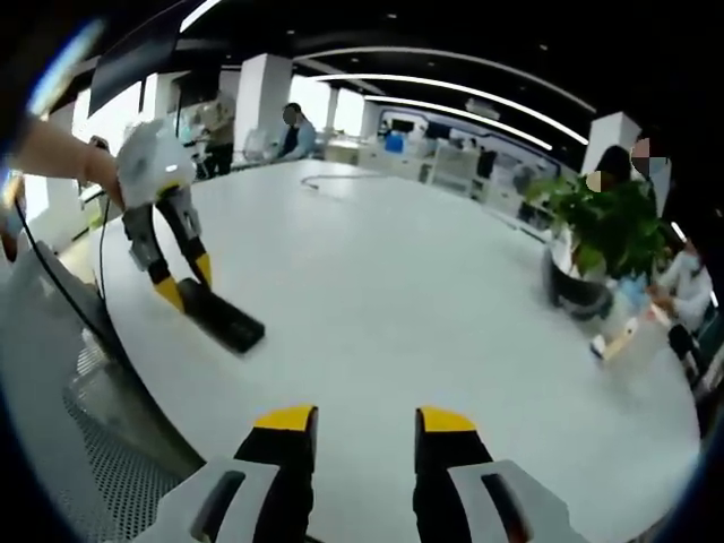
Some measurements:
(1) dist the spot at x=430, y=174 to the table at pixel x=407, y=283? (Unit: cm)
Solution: It comes to 236.3 centimeters.
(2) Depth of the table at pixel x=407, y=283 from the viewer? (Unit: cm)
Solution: Estimated at 32.9 centimeters.
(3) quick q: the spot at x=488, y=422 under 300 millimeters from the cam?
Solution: Yes.
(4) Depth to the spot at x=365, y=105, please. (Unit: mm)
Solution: It's 4283 millimeters away.
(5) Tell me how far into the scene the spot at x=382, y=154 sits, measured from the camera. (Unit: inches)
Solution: Close to 93.3 inches.
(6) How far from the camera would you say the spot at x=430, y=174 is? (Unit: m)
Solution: It's 2.244 meters away.
